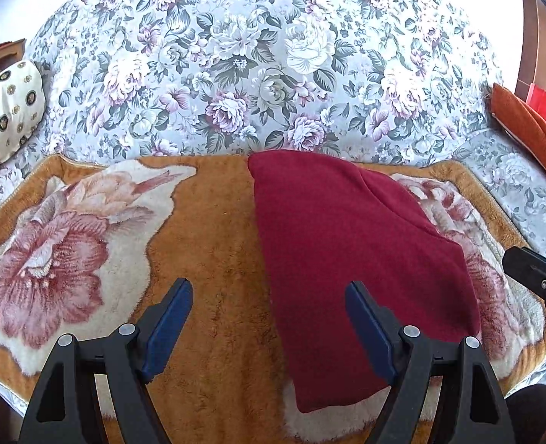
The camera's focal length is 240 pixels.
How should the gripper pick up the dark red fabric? Pinch an edge and lift gently
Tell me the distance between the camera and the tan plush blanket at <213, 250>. The depth is 10.0 inches.
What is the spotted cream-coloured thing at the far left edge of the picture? It looks like a cushion
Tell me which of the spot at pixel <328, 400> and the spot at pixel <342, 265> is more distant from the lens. My answer is the spot at pixel <342, 265>.
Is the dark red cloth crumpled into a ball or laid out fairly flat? It is laid out fairly flat.
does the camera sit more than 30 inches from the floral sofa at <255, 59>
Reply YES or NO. NO
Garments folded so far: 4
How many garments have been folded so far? 4 garments have been folded so far.
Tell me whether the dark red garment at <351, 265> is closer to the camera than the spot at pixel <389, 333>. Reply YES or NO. NO
